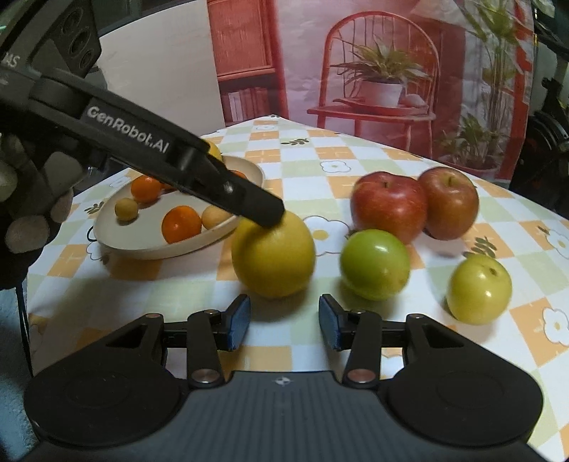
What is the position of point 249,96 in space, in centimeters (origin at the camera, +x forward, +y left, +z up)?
(74.4, 10.3, 42.9)

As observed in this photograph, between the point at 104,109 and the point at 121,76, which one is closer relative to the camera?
the point at 104,109

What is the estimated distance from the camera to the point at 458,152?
825mm

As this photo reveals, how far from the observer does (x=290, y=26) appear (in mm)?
604

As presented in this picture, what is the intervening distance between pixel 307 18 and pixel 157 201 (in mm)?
699

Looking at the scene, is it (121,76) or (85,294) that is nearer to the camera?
(85,294)

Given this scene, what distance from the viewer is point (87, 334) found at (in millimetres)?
154

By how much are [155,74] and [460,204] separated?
124.4 cm

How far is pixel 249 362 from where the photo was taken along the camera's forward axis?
14.3 cm

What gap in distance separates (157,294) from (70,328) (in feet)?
0.29

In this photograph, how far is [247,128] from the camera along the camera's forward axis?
1.725 ft

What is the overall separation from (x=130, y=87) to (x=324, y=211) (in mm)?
1214

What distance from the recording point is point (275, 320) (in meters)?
0.17

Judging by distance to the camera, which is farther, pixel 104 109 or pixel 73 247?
pixel 73 247

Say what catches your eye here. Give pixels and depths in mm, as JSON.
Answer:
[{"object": "yellow-green apple", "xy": [478, 289], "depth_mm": 122}, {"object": "green apple", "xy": [373, 265], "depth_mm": 147}]

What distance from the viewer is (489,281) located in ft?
0.40

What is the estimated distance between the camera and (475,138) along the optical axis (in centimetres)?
77.6

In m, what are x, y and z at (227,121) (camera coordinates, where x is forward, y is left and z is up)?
(0.794, 0.179, 0.366)
